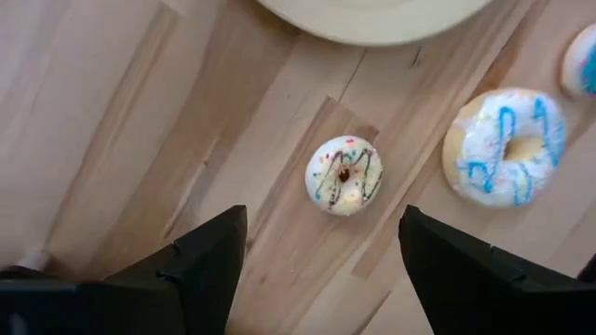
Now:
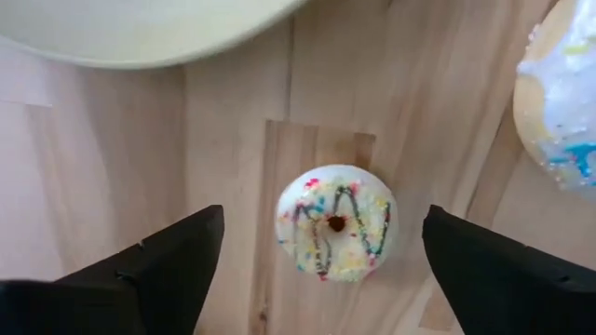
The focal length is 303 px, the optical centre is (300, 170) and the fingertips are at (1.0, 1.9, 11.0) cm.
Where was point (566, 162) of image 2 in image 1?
[465, 169]
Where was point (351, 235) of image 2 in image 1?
[355, 183]
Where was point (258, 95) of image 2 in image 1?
[330, 79]
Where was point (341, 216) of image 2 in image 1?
[356, 168]
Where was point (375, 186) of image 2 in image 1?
[379, 156]
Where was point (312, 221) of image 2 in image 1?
[341, 165]
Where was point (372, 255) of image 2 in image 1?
[365, 198]
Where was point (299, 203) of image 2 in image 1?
[339, 150]
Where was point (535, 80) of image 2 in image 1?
[461, 128]
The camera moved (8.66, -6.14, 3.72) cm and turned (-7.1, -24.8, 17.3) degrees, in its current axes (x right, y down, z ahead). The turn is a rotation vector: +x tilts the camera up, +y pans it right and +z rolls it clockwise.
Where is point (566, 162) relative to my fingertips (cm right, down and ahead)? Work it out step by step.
In image 1: (465, 169)
Lens distortion: small
Corrected for the turn = (465, 169) rotated by (7.1, 24.8, -17.3) degrees = (692, 21)
Parallax in y = 21 - 162 = -141 px
Pixels from centre = 21 - 170 = -149 px
Depth = (focal length · move down - pixels from centre · move ahead) / parallax = (303 · (-6.14) - (-149) · 3.72) / (-141) = (-1860.42 - (-554.28)) / (-141) = -1306.14 / (-141) = 9.3 cm
Right of the camera ≈ 8.3 cm
Down from the camera ≈ -0.3 cm
Offset = (right, down, depth) - fingertips = (8.3, -0.3, 9.3) - (1.0, 1.9, 11.0) = (7.3, -2.2, -1.7) cm
If I closed now, would that point be between the fingertips? no
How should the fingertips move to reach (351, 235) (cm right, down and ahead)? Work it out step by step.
In image 1: (355, 183)
Lens distortion: small
Corrected for the turn = (355, 183) rotated by (7.1, 24.8, -17.3) degrees = (507, 101)
Parallax in x = 507 - 351 = 156 px
Pixels from centre = 507 - 300 = 207 px
Depth = (focal length · move right - pixels from centre · move ahead) / parallax = (303 · 8.66 - 207 · 3.72) / 156 = (2623.98 - 770.04) / 156 = 1853.94 / 156 = 11.9 cm
Right of the camera = (x - centre x) · depth / focal length = (351 - 300) · 11.9 / 303 = 2.0 cm
Down from the camera = (y - centre y) · depth / focal length = (235 - 170) · 11.9 / 303 = 2.6 cm
Offset = (right, down, depth) - fingertips = (2.0, 2.6, 11.9) - (1.0, 1.9, 11.0) = (1.0, 0.7, 0.9) cm
If I closed now, would that point be between the fingertips? maybe
